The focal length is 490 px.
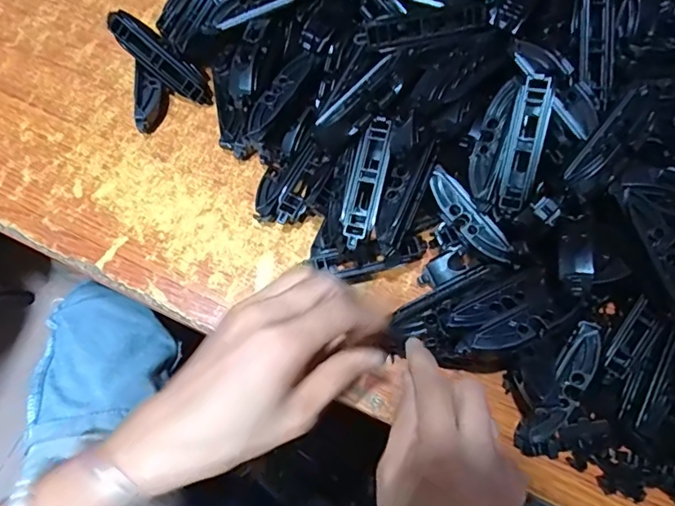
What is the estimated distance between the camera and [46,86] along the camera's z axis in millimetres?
365

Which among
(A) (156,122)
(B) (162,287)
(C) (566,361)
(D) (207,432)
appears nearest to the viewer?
(D) (207,432)

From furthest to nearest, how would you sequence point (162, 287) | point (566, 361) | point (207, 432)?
point (162, 287)
point (566, 361)
point (207, 432)

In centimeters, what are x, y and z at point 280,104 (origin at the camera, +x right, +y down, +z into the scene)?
(-3.6, -9.3, 30.4)

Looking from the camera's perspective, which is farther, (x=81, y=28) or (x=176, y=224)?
(x=81, y=28)

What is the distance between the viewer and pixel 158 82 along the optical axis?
13.91 inches

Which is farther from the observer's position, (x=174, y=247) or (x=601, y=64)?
(x=174, y=247)

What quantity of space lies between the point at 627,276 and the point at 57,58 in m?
0.425

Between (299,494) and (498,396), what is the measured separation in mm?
448

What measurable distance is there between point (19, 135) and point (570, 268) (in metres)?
0.372

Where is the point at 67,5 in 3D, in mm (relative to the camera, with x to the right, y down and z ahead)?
(-217, -199, 391)

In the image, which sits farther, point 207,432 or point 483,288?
point 483,288

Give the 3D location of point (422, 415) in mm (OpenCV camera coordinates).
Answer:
(43, 81, 245)

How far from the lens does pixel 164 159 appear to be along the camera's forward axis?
1.147 feet

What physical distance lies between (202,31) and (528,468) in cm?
35.2

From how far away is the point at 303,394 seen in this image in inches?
9.25

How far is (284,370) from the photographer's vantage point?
222 mm

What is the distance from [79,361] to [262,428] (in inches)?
13.83

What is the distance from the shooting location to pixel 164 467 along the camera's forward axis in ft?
0.721

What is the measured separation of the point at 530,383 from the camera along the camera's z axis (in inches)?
10.54

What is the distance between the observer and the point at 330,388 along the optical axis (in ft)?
0.797

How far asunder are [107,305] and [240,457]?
0.364m

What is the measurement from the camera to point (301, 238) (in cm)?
33.3
